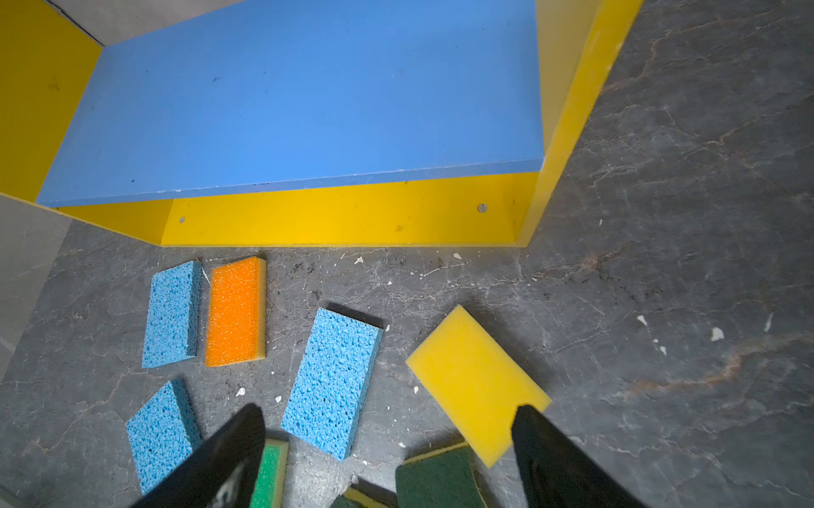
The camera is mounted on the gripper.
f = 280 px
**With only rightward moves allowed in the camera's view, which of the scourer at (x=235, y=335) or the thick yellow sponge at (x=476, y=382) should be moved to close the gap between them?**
the scourer

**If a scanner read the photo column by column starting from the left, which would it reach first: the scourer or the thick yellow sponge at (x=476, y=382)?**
the scourer

